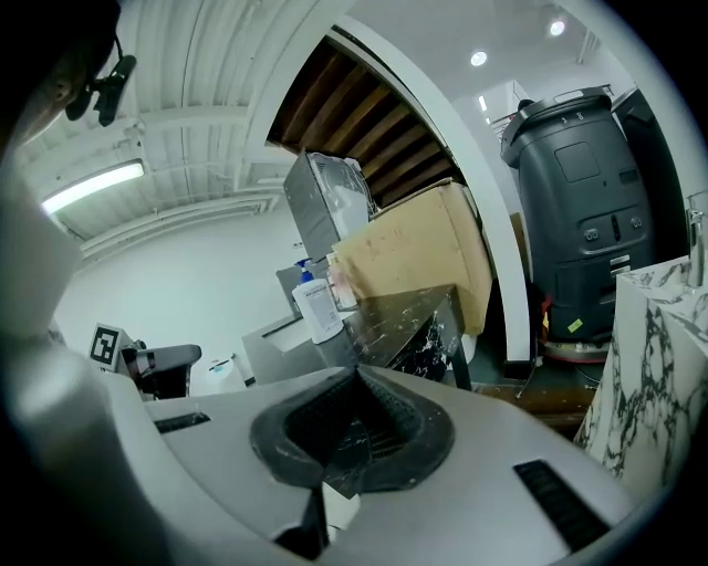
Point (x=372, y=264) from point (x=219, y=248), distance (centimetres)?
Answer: around 268.6 cm
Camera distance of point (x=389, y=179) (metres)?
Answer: around 2.027 m
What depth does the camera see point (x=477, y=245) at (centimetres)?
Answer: around 45.6 cm
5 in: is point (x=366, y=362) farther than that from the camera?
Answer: yes
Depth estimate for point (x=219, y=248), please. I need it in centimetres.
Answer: around 211.0 cm
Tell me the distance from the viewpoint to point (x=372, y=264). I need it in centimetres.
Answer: around 61.3 cm
